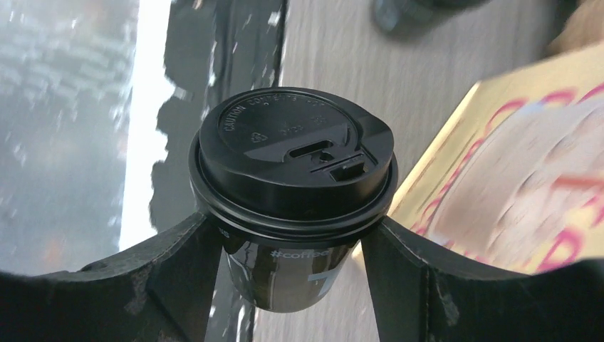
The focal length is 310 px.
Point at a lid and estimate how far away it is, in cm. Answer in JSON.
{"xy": [292, 156], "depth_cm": 11.3}
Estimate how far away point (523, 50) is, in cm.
30.4
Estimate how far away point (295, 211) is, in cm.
10.0
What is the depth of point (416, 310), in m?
0.081
